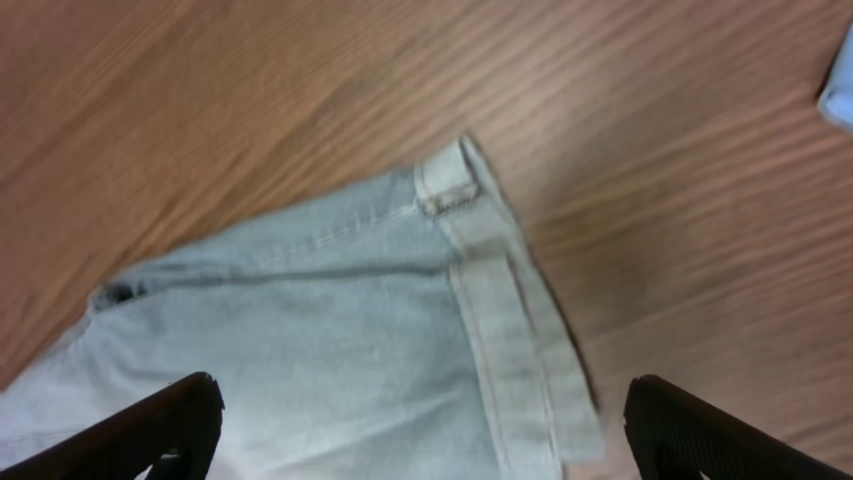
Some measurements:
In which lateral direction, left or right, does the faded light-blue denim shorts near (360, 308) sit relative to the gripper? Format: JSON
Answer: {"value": "left"}
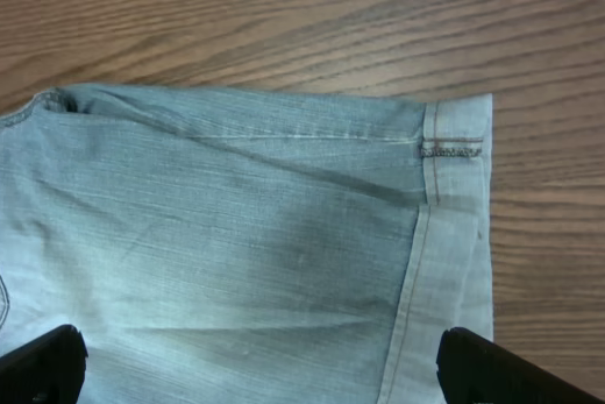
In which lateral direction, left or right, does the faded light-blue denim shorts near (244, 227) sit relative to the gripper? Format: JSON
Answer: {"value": "left"}
